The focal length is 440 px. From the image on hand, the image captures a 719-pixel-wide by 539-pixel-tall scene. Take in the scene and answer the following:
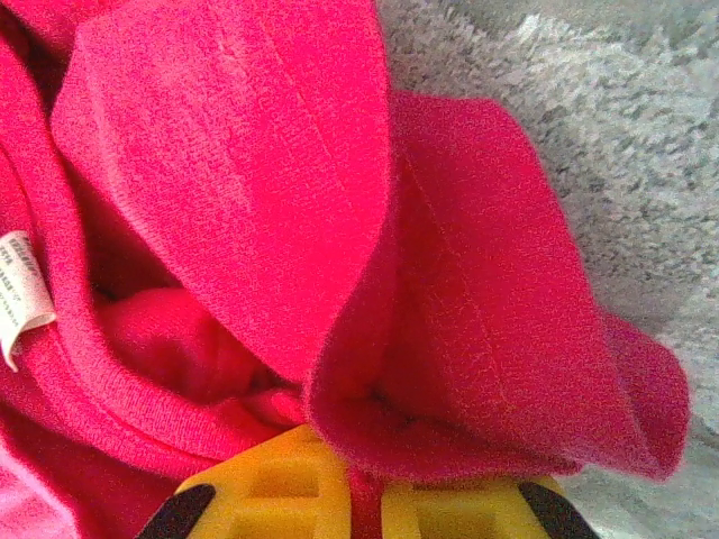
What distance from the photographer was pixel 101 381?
0.084 m

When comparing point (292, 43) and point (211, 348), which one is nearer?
point (292, 43)

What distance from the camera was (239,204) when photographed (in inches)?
2.70

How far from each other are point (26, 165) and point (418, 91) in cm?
8.4

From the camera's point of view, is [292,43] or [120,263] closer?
[292,43]

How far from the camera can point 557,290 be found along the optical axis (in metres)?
0.061

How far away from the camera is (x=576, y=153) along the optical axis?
6.5 centimetres

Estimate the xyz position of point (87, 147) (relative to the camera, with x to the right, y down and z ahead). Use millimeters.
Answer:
(-55, -24, 87)

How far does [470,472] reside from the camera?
2.42 inches

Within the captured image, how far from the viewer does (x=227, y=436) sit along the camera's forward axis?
3.20 inches

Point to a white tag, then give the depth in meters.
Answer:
(24,295), 0.089 meters

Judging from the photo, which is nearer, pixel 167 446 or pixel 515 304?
pixel 515 304

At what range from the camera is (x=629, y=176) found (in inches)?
2.44

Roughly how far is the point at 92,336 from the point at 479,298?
7.4cm

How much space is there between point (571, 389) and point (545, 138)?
0.037 meters

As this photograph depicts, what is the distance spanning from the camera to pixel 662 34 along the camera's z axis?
0.056 m

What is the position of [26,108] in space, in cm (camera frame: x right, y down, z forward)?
(-7.1, -3.4, 9.3)
